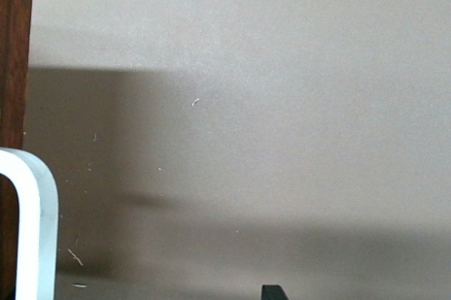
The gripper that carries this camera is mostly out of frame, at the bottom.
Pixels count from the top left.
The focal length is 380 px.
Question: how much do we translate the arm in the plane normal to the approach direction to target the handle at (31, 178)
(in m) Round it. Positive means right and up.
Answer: -0.04, 0.06

